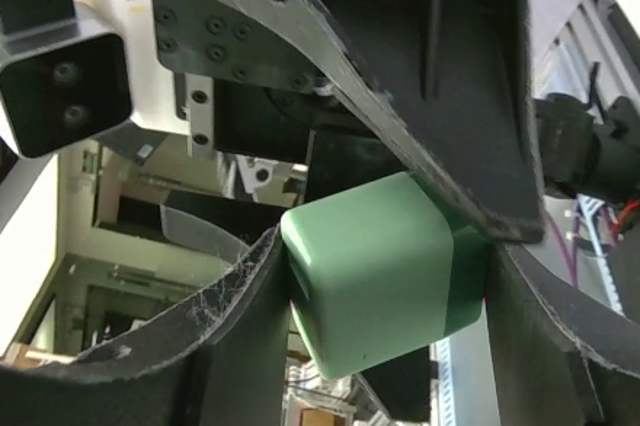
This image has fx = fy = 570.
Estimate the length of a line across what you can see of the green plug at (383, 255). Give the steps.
Real span ≈ 4.1 cm
Opposite edges: (361, 186), (414, 347)
Span in pixels = √((414 − 361)² + (347 − 186)²) = 169 px
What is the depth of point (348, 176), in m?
0.208
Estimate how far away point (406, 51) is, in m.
0.134
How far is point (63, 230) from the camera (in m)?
4.045
